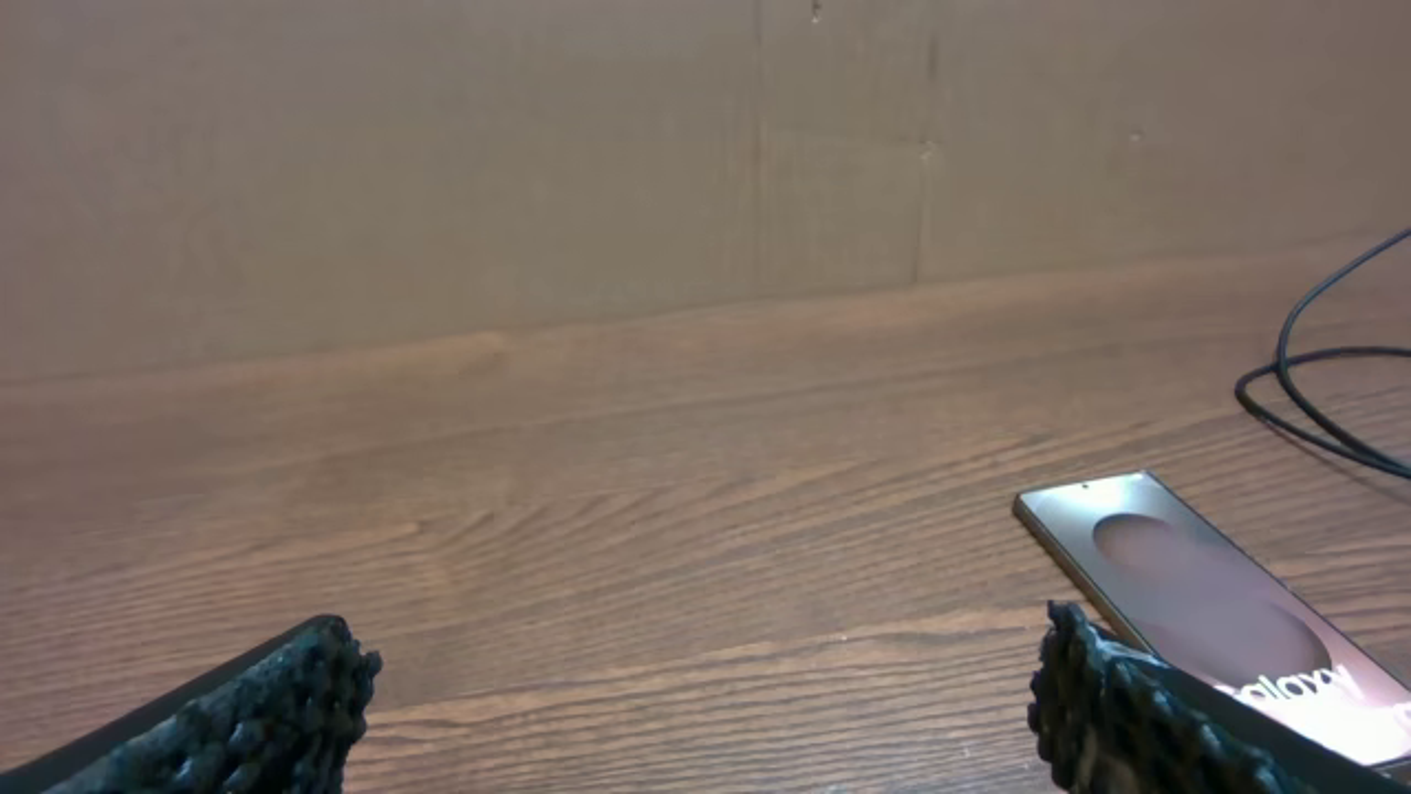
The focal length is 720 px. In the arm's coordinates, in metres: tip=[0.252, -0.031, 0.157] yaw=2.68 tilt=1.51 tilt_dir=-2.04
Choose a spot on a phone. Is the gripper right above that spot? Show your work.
Phone: pixel (1193, 603)
Going straight down, the gripper lands: below the image
Error right in the image ≈ 0.209 m
Error up in the image ≈ 0.157 m
Image right, in the arm's axes = (cos(yaw), sin(yaw)) = (cos(2.68), sin(2.68)) = (-0.895, 0.445)
Image up, in the arm's axes = (-sin(yaw), cos(yaw)) = (-0.445, -0.895)
Move = error right × image right + error up × image up = 0.209 × (-0.895, 0.445) + 0.157 × (-0.445, -0.895) = (-0.257, -0.048) m
Target = tip + move = (0.252, -0.031) + (-0.257, -0.048) = (-0.005, -0.079) m
Distance to move = √((-0.257)² + (-0.048)²) = 0.261 m
Lined up (within 0.02 m)? 0.261 ≥ 0.02, so no
